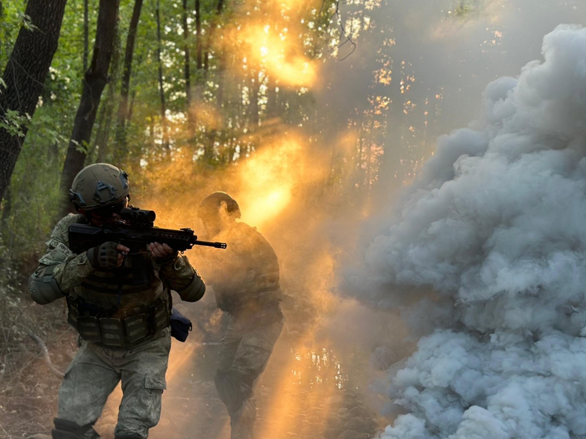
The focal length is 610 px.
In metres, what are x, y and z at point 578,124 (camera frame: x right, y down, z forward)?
(2.03, -0.67, 4.30)

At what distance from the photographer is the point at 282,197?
1713 centimetres

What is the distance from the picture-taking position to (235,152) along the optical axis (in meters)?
21.2

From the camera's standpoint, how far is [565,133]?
4.46 metres

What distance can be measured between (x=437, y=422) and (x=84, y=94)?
7.83 m

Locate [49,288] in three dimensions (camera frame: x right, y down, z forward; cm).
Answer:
(-154, 44, 383)

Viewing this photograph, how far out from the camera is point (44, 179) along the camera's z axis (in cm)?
1099

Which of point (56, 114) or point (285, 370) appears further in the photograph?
point (56, 114)

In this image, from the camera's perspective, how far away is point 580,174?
432 centimetres

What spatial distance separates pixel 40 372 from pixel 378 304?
4.13 meters

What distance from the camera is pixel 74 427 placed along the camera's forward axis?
3866 millimetres

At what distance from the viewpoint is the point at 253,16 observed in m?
19.5

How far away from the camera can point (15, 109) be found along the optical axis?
6.60 metres

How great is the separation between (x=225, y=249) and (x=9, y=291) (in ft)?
12.2

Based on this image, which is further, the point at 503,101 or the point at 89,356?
the point at 503,101

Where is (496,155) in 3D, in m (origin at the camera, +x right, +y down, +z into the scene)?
(1.60, -0.50, 4.77)

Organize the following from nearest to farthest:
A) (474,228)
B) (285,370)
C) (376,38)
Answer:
(474,228)
(285,370)
(376,38)

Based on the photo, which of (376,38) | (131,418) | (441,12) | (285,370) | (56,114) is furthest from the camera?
(376,38)

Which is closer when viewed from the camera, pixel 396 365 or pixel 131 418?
pixel 131 418

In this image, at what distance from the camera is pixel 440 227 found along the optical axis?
15.3 feet

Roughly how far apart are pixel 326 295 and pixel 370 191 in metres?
11.5

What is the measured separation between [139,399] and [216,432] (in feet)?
8.63

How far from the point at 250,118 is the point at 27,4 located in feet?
53.4
